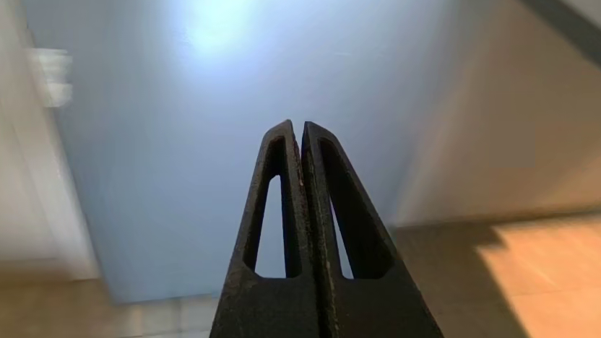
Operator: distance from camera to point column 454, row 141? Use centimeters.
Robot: About 102.0 cm from the camera.
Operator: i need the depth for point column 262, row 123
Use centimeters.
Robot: About 73.5 cm from the camera.
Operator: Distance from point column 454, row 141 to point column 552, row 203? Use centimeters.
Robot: Best guess: 50.7 cm.
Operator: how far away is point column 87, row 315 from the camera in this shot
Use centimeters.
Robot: 101.7 cm, roughly.
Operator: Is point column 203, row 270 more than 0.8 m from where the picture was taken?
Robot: Yes
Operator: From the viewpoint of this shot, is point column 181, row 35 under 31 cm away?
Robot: No
